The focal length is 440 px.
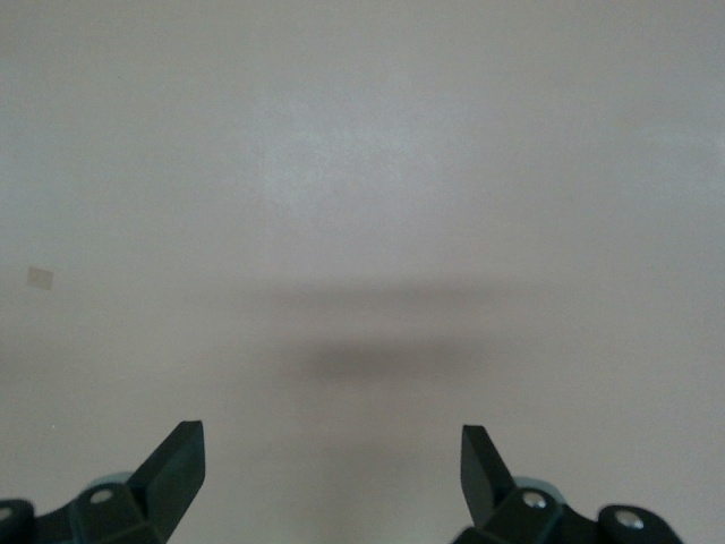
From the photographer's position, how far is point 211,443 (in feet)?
1.839

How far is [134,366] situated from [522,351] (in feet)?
1.605

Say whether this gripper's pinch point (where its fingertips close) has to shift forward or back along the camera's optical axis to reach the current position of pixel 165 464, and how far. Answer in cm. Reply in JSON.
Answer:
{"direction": "back", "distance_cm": 4.2}

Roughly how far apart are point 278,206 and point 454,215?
0.698 ft

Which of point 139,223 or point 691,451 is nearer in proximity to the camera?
point 139,223

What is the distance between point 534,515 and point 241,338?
1.596 ft

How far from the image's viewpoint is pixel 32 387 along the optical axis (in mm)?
548

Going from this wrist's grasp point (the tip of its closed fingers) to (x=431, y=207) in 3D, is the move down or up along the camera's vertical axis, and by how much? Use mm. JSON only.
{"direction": "up", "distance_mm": 139}

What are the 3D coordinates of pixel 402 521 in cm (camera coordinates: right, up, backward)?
(4.9, -32.9, -57.7)

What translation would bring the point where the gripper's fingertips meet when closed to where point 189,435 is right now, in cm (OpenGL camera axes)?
(-4.5, 0.9, 2.6)

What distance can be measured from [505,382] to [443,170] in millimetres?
277

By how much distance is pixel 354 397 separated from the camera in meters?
0.556

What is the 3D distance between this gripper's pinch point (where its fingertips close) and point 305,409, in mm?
414

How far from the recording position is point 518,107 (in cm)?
51.4

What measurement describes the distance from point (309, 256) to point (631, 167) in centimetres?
40.4

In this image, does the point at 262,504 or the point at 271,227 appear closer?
the point at 271,227

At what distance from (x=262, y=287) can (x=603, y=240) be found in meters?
0.422

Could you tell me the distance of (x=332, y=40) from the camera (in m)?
0.502

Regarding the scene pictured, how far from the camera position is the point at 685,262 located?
540 mm

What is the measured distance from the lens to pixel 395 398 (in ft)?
1.826

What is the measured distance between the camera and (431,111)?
0.514 meters

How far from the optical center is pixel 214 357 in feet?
1.794

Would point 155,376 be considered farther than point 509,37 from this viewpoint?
Yes

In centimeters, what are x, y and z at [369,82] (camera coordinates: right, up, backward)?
(0.5, 22.3, -50.9)

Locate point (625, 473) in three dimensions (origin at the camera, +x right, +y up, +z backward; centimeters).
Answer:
(34.4, -26.3, -57.3)
